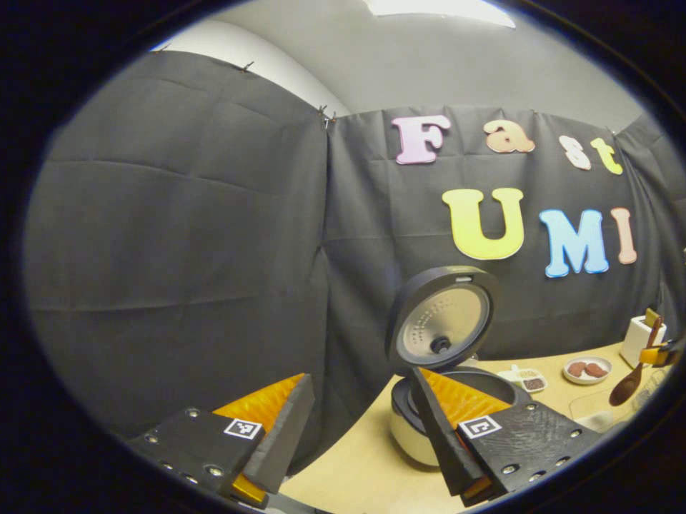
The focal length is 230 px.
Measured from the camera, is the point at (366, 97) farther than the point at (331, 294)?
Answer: Yes.
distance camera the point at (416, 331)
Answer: It's roughly 404mm from the lens.
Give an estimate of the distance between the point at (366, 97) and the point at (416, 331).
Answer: approx 3649mm
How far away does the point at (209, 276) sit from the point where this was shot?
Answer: About 586mm.
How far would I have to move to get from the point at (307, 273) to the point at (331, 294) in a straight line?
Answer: Best guess: 168mm.
